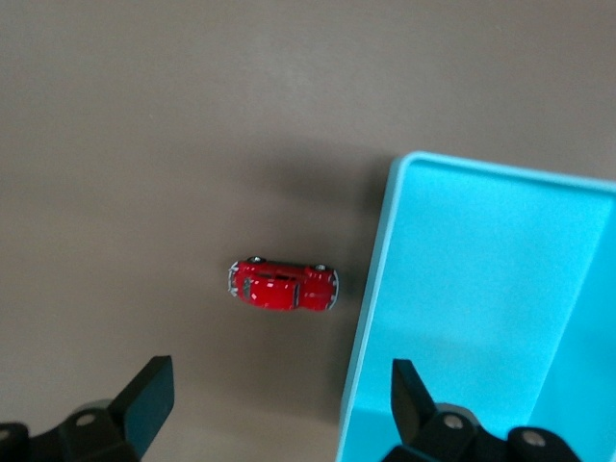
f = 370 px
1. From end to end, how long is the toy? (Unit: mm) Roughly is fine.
114 mm
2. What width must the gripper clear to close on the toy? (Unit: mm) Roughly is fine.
47 mm
